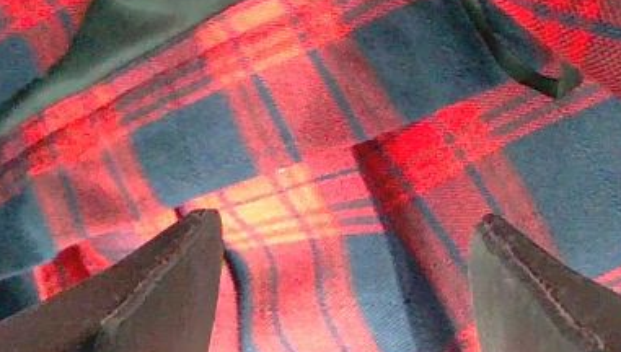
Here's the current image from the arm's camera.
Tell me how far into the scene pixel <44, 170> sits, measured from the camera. 23.2 cm
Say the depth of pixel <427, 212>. 20.5 cm
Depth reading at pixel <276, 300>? 22.7 cm
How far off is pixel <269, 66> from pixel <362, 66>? 2.6 cm
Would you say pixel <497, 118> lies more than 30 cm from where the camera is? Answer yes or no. no
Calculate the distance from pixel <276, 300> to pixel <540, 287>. 13.7 cm
